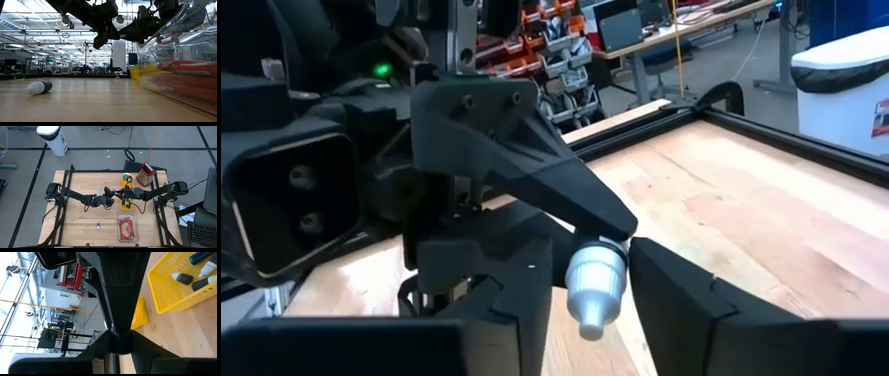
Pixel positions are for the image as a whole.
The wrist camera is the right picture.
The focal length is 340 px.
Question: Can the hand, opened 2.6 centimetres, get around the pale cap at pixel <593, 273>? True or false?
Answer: True

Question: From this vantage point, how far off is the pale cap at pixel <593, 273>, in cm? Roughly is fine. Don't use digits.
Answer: Ten centimetres

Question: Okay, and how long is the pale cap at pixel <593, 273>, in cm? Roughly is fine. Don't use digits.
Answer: Three centimetres

